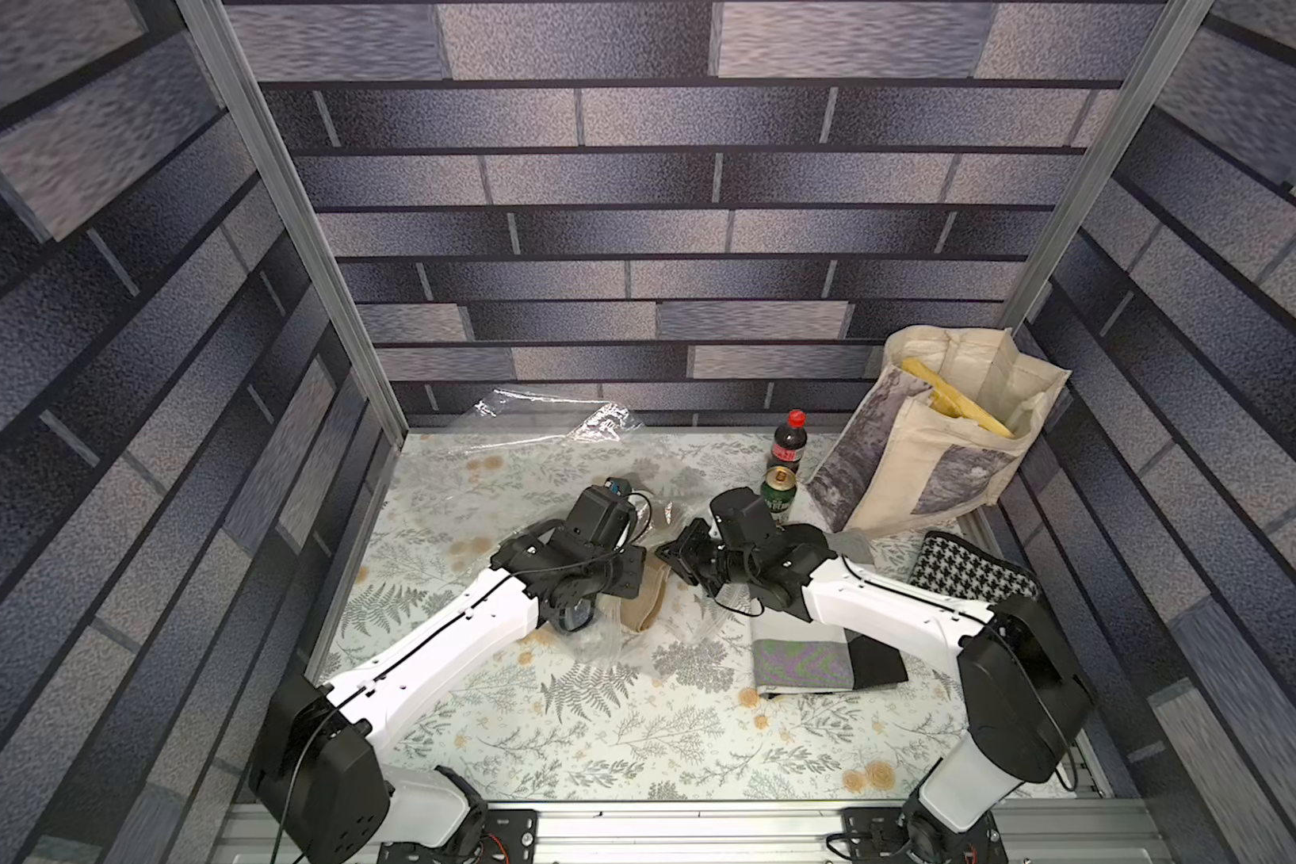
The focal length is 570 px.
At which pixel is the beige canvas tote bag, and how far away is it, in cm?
(954, 410), 92.0 cm
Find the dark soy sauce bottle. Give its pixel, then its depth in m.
(789, 446), 1.077 m
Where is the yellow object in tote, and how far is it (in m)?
(941, 396), 0.933 m
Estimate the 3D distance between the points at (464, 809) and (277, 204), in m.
0.885
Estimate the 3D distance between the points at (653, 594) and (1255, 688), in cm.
69.7
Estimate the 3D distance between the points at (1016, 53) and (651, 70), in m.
0.484
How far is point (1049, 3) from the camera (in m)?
0.720
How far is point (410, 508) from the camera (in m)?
1.109
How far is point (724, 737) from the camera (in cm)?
84.1
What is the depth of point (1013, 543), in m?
1.059
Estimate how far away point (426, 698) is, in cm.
47.2
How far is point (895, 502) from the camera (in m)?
0.978
